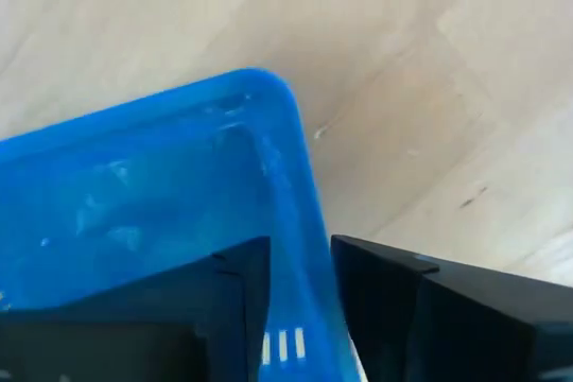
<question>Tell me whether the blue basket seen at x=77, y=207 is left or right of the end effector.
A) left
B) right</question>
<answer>A) left</answer>
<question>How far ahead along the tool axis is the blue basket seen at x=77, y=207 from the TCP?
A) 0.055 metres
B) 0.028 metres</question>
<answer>B) 0.028 metres</answer>
